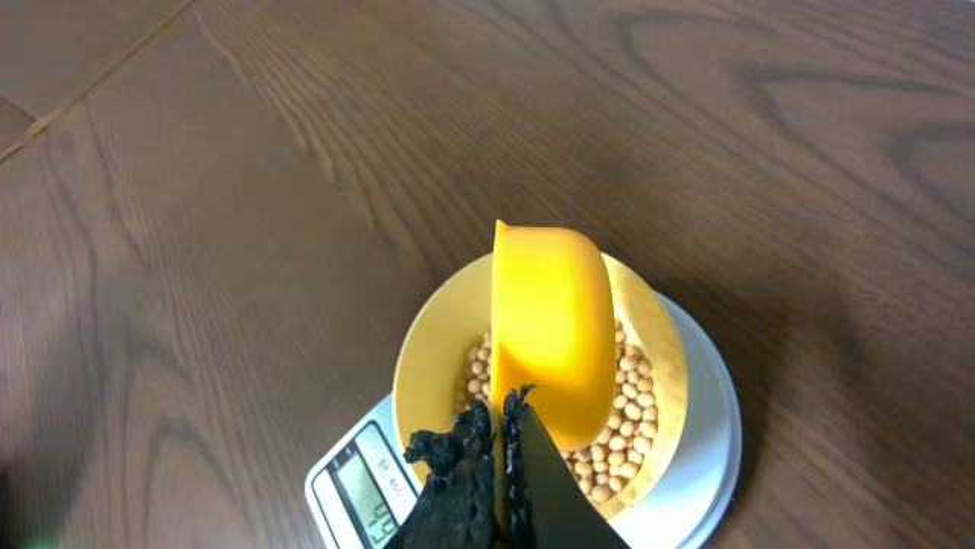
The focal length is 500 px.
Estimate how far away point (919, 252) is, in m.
0.240
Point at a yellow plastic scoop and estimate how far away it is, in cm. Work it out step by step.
Pixel: (553, 342)
Opposite edges: (492, 336), (613, 336)
Span in pixels = 613 - 492 = 121 px
Actual span ~ 3.1 cm
Distance from the camera = focal length * actual span / span in pixels = 500 * 3.1 / 121 = 12.8 cm
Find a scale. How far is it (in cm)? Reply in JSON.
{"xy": [360, 485], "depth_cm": 26.9}
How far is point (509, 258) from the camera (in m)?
0.129
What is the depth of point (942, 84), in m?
0.272
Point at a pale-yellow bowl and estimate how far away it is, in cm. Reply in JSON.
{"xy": [451, 322], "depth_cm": 23.6}
